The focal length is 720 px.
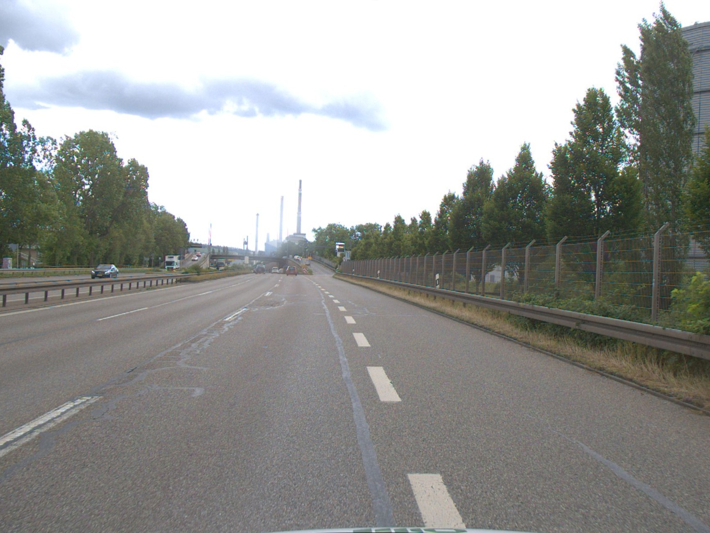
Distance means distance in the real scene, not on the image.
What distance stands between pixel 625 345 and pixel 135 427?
27.3 feet

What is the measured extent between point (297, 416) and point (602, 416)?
10.6 ft

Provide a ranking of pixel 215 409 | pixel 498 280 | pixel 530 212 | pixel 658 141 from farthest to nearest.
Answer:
pixel 658 141 → pixel 530 212 → pixel 498 280 → pixel 215 409

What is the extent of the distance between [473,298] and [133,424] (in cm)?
1672

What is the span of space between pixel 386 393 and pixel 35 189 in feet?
265

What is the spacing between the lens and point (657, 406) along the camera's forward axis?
8.18 metres

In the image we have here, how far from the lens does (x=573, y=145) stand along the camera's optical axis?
2228 centimetres

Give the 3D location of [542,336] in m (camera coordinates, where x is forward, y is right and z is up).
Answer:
(15.08, 3.95, -1.41)

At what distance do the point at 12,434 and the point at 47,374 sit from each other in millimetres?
3962

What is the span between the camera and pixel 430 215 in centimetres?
5460

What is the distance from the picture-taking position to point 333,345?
1442cm

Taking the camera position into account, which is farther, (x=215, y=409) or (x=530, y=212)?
(x=530, y=212)

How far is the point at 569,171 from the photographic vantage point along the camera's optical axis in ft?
73.3

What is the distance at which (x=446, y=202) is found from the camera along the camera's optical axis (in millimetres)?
46653

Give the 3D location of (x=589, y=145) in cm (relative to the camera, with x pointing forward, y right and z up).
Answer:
(2251, 742, 367)

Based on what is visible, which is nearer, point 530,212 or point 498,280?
point 498,280

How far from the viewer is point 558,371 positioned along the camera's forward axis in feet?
35.7

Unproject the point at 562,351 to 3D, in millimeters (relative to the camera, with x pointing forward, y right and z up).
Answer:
(12836, 3733, -1462)

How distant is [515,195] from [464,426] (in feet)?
78.3

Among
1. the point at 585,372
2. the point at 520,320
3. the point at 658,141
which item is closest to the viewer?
the point at 585,372

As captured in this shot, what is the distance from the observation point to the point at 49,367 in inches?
418

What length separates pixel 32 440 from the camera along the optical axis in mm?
6306

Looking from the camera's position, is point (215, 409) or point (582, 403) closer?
point (215, 409)
